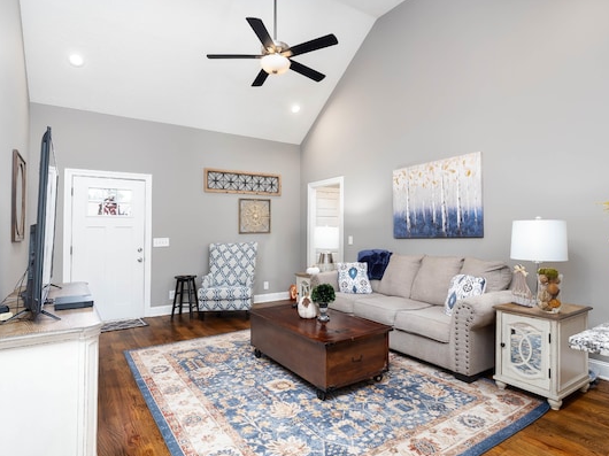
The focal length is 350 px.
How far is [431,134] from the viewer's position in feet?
13.7

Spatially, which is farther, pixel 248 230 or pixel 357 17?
pixel 248 230

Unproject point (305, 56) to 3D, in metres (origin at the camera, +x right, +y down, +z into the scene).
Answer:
(0.01, -2.38, 5.05)

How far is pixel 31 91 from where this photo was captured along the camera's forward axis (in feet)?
14.3

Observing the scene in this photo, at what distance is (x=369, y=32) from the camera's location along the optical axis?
16.7ft

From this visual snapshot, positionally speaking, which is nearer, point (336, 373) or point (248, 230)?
point (336, 373)

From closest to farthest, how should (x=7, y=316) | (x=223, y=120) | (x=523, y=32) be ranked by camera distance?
(x=7, y=316), (x=523, y=32), (x=223, y=120)

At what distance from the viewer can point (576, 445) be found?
6.26ft

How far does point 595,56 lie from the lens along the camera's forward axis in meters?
2.87

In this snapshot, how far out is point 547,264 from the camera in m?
3.12

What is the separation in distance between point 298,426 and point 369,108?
4265mm

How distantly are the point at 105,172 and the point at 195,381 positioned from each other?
3349 mm

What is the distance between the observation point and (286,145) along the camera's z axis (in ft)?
21.2

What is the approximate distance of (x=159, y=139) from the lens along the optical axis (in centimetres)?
521

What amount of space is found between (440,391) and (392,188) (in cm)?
273

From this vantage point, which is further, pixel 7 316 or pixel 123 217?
pixel 123 217

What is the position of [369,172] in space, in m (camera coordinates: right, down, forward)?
(0.92, -0.77, 5.06)

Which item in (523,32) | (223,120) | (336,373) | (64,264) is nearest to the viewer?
(336,373)

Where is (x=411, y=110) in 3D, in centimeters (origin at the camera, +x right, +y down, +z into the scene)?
(133, -144, 444)

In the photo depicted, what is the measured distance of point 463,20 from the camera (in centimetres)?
386

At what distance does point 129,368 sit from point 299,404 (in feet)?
5.49

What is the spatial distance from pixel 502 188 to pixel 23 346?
380 cm

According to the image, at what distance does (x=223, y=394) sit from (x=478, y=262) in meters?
2.57
